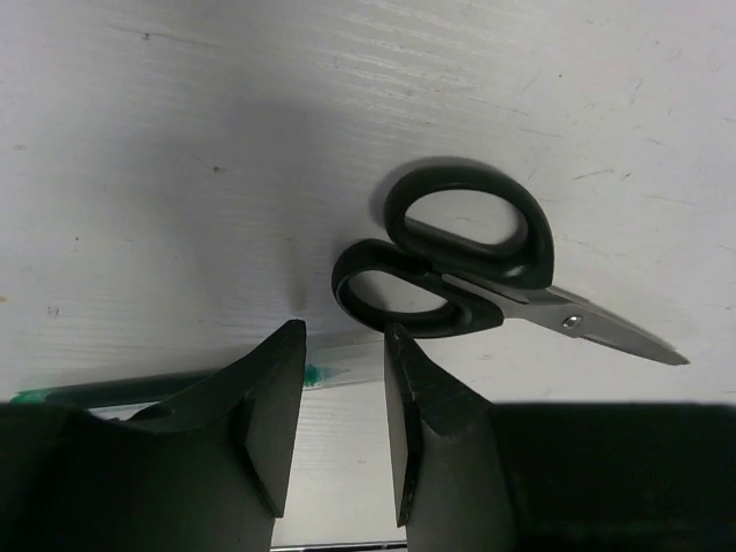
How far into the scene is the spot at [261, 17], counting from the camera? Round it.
9 centimetres
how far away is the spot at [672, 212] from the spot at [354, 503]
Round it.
23 centimetres
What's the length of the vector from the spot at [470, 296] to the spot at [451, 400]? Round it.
7 centimetres
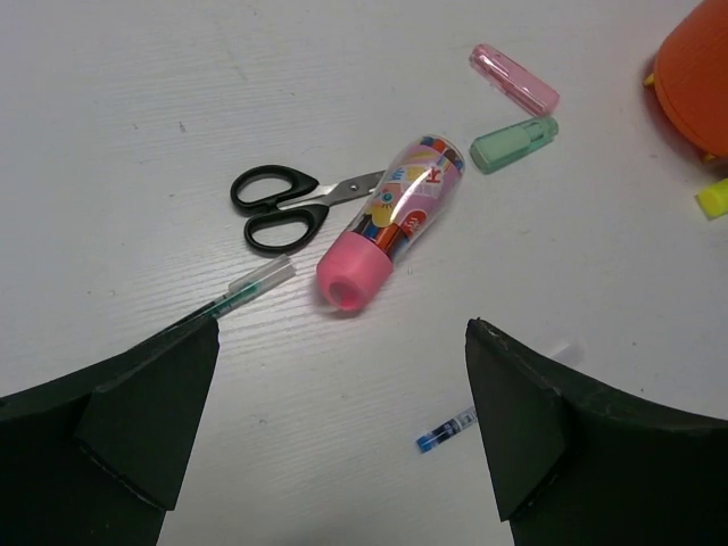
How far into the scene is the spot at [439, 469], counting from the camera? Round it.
29 centimetres
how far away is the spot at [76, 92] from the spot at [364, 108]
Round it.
21 centimetres
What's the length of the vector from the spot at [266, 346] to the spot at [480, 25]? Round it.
34 centimetres
